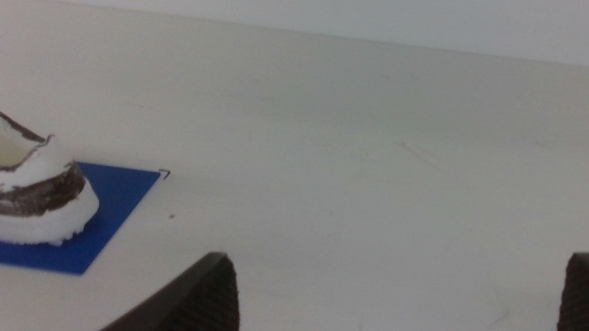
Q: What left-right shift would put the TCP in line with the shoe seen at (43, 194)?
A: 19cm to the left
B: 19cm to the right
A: A
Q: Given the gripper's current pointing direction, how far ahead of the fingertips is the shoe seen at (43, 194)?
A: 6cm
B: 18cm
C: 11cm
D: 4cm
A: B
